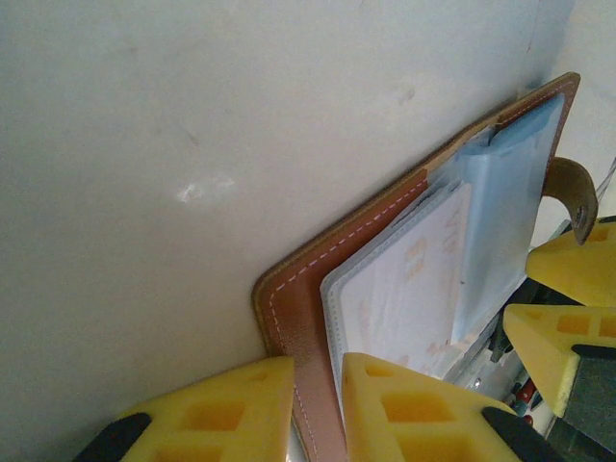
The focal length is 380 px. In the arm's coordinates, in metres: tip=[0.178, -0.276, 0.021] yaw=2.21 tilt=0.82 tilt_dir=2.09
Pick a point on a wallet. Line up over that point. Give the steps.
Wallet: pixel (287, 300)
Spot straight below the gripper: (312, 369)
Offset right in the image ≈ -0.006 m
Offset up in the image ≈ 0.026 m
Image right, in the arm's axes = (cos(yaw), sin(yaw)) = (cos(2.21), sin(2.21)) = (-0.597, 0.803)
Image up, in the arm's axes = (-sin(yaw), cos(yaw)) = (-0.803, -0.597)
Move = offset right * image right + offset up * image up = -0.006 * (-0.597, 0.803) + 0.026 * (-0.803, -0.597) = (-0.017, -0.020) m
Target = tip + move = (0.178, -0.276) + (-0.017, -0.020) = (0.161, -0.296) m
Length of the move = sqrt((-0.017)^2 + (-0.020)^2) = 0.026 m
Lined up to begin with (within 0.02 m)? 0.026 >= 0.02, so no
